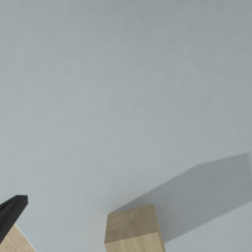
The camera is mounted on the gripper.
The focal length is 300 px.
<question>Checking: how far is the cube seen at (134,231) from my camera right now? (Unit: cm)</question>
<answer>19.4 centimeters</answer>
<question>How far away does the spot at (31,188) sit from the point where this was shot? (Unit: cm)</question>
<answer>21.9 centimeters</answer>
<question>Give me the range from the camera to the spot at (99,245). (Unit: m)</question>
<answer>0.231 meters</answer>
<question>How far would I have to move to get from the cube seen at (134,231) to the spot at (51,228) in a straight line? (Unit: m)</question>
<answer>0.072 meters</answer>
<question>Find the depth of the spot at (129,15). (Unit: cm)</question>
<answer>18.8 centimeters</answer>
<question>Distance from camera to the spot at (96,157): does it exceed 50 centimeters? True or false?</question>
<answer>false</answer>
